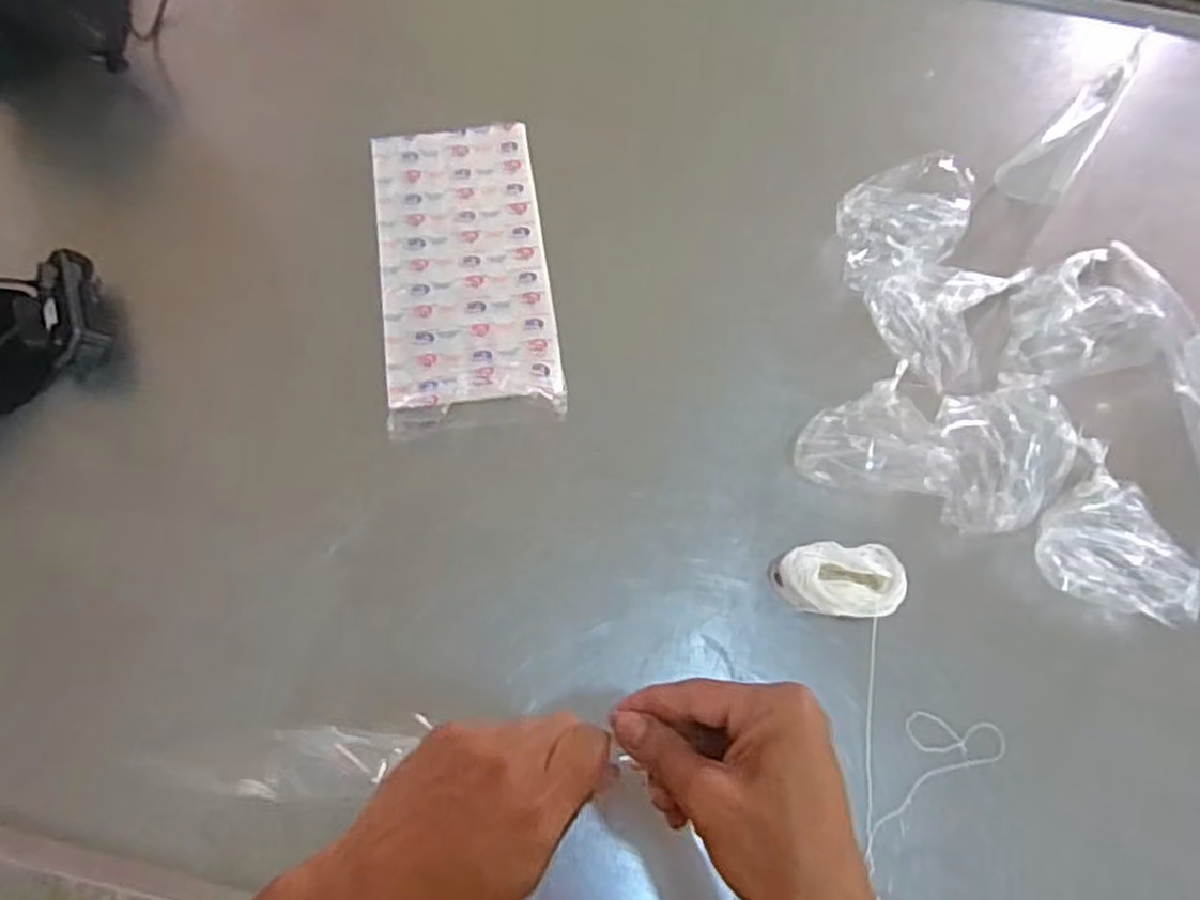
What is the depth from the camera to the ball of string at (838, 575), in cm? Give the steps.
Edges: (769, 574), (907, 582)
Actual size across the view ≈ 11.0 cm
Size in pixels = √((907 - 769)² + (582 - 574)²) = 138 px
Focal length ≈ 800 px
Depth = focal length · actual size / size in pixels = 800 · 11.0 / 138 = 63.8 cm
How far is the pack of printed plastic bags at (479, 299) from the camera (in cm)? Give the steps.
Edges: (406, 135), (440, 427)
Actual size across the view ≈ 27.8 cm
Size in pixels = √((440 - 406)² + (427 - 135)²) = 294 px
Depth = focal length · actual size / size in pixels = 800 · 27.8 / 294 = 75.6 cm
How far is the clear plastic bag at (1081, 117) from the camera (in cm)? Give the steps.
Edges: (992, 185), (1151, 33)
Actual size across the view ≈ 23.6 cm
Size in pixels = √((1151 - 992)² + (185 - 33)²) = 220 px
Depth = focal length · actual size / size in pixels = 800 · 23.6 / 220 = 85.8 cm
